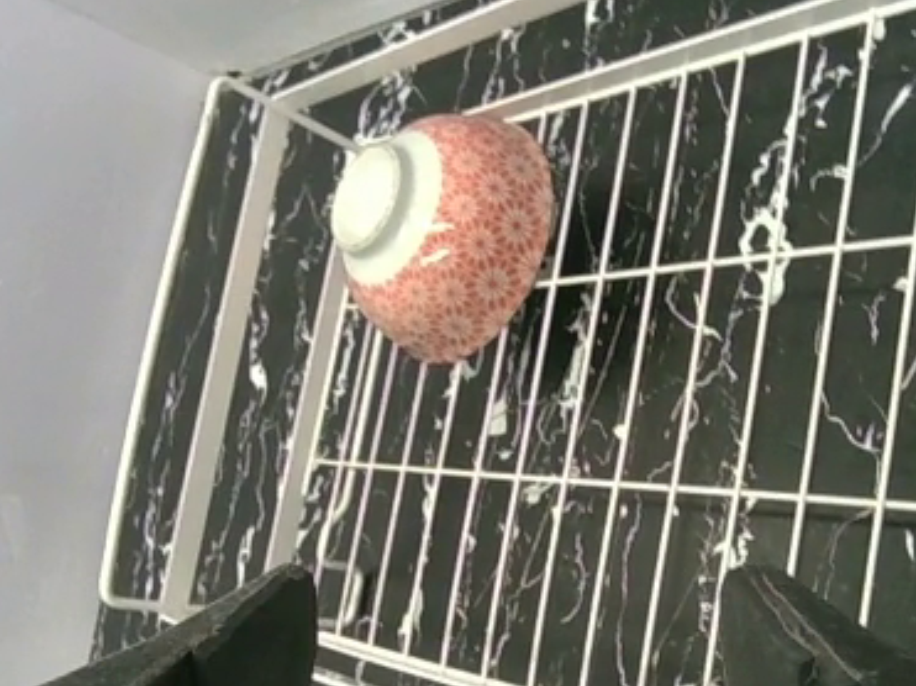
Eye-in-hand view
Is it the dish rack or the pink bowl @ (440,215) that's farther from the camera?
the dish rack
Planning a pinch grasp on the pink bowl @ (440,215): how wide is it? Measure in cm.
9.0 cm
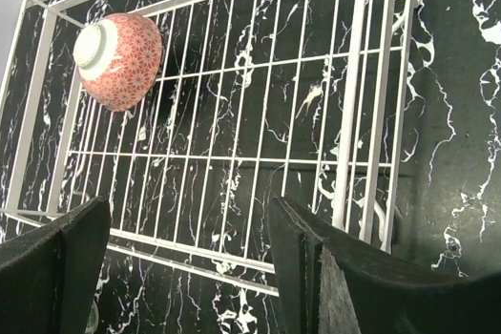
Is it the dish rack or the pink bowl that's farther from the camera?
the dish rack
